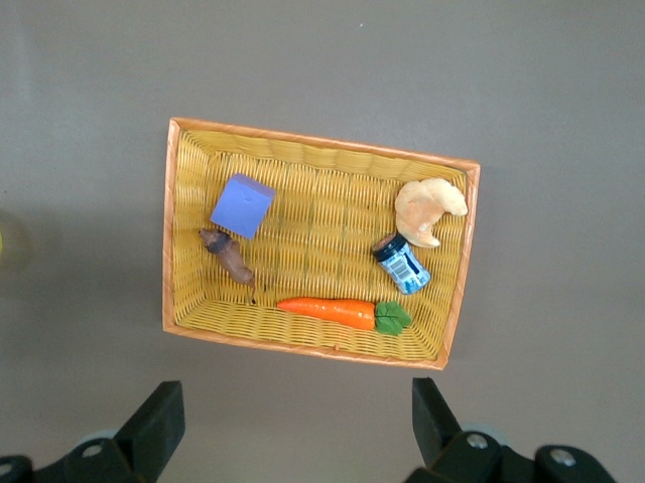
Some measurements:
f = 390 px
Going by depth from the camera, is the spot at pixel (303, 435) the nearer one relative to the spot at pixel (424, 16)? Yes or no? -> No
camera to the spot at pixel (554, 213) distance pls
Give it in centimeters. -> 55.9 cm
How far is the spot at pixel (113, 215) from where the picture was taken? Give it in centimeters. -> 55.8 cm
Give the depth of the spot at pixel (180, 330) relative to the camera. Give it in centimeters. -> 51.9 cm
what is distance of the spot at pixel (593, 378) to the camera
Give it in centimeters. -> 60.2 cm
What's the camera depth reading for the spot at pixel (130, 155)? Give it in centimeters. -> 54.5 cm
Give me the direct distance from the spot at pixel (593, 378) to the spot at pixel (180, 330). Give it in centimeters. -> 62.3 cm
